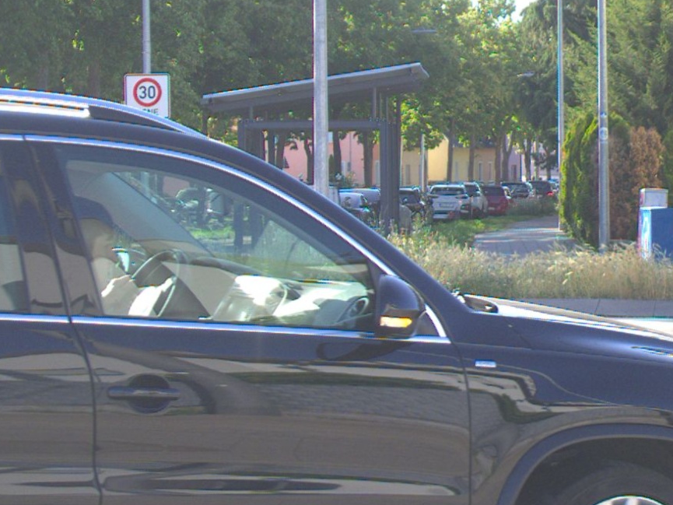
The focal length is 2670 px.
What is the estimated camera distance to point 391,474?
266 inches

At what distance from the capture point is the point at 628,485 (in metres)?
7.33

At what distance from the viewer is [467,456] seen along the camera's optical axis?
691cm

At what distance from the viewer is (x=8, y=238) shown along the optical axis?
6690 mm

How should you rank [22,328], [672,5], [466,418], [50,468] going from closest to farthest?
[50,468] < [466,418] < [22,328] < [672,5]

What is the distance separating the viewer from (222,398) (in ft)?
21.6

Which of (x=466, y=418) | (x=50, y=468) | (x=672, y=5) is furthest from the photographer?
(x=672, y=5)

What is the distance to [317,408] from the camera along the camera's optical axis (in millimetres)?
6755

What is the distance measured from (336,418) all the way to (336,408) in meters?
0.03

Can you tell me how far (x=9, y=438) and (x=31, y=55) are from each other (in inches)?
2371

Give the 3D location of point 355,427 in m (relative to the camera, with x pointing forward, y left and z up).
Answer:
(6.79, -0.05, -0.44)

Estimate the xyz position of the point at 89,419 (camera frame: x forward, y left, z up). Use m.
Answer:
(6.44, 0.60, -0.40)

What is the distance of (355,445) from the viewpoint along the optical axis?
6.69 m

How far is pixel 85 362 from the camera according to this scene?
650 cm

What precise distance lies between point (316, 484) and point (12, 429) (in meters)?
0.84

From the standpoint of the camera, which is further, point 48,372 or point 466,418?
point 466,418

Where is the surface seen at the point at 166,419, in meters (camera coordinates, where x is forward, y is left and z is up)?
(6.52, 0.42, -0.40)

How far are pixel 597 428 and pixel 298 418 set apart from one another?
882mm

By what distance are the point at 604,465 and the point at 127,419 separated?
147 centimetres

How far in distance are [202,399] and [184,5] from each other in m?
55.9

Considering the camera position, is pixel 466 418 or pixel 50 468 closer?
pixel 50 468

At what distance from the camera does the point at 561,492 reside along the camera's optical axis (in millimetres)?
7079

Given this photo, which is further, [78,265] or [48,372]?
[78,265]
